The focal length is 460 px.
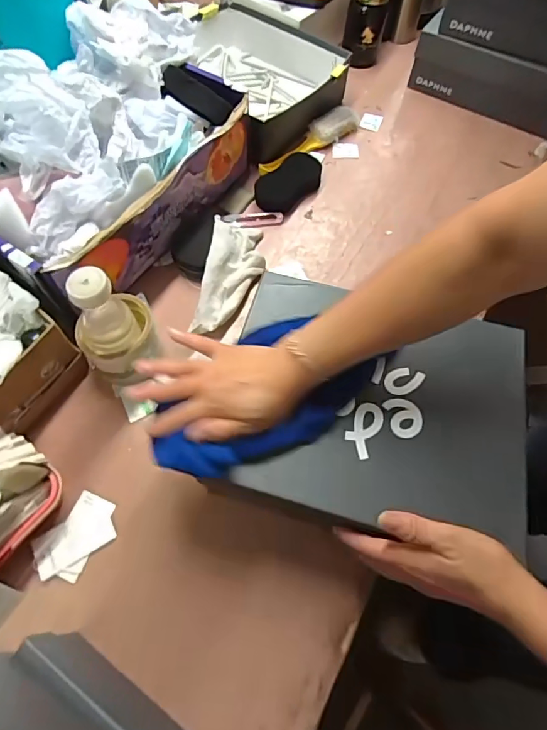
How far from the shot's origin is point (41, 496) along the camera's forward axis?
1.649 ft

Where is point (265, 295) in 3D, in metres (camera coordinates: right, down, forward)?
(-0.010, -0.083, 0.523)

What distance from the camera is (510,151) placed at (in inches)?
31.53

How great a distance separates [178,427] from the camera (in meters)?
0.440

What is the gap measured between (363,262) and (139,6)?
504 millimetres

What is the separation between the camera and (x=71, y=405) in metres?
0.572

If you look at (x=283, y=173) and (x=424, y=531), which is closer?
(x=424, y=531)

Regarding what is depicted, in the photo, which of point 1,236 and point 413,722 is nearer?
point 1,236

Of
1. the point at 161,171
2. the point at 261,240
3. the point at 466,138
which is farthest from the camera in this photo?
the point at 466,138

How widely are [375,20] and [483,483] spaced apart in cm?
83.3

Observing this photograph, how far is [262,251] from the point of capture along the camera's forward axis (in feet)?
2.235

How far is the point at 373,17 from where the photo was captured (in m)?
0.791

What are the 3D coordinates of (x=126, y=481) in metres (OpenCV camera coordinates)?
(-0.168, 0.127, 0.554)

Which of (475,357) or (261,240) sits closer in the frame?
(475,357)

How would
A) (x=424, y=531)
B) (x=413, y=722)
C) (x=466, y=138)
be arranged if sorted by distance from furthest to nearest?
(x=413, y=722), (x=466, y=138), (x=424, y=531)

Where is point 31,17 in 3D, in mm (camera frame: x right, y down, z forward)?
(-329, -469, 553)

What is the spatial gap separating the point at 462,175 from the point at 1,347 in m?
0.748

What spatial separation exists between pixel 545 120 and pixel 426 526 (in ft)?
2.494

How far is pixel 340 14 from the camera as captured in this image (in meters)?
0.864

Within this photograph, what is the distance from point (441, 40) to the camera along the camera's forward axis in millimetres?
751

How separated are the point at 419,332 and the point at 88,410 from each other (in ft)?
1.320

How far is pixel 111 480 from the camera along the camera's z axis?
1.816 feet

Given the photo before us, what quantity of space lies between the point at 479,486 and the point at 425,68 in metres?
0.760
